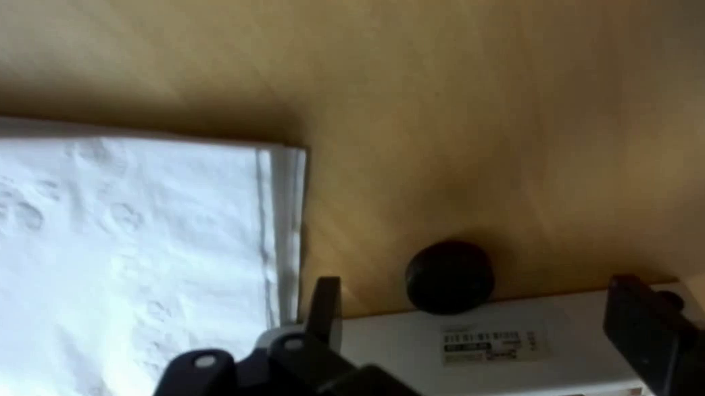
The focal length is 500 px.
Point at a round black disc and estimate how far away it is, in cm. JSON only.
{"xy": [449, 278], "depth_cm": 16.6}
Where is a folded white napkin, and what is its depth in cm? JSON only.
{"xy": [117, 267], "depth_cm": 16.1}
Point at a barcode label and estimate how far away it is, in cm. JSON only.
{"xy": [494, 346], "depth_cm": 17.5}
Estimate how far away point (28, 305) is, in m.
0.170
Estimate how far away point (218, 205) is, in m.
0.145
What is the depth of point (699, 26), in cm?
11.8
